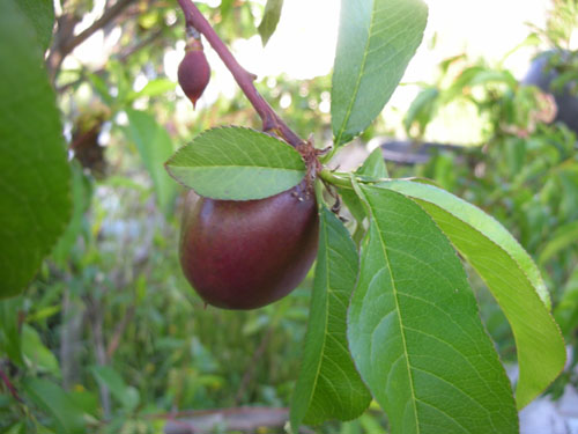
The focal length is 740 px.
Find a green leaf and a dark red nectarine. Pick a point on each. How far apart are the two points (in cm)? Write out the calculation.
Green leaf: at (501, 282), depth ≈ 22.3 cm
Dark red nectarine: at (249, 247), depth ≈ 23.7 cm
Offset across the image ≈ 7.7 cm
Depth offset = 23.7 − 22.3 = 1.4 cm
Straight-line distance = √(offset across the image² + depth offset²) = √(7.7² + 1.4²) = 7.8 cm
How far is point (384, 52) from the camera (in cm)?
24.0
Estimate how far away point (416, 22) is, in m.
0.240
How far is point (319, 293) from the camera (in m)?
0.224
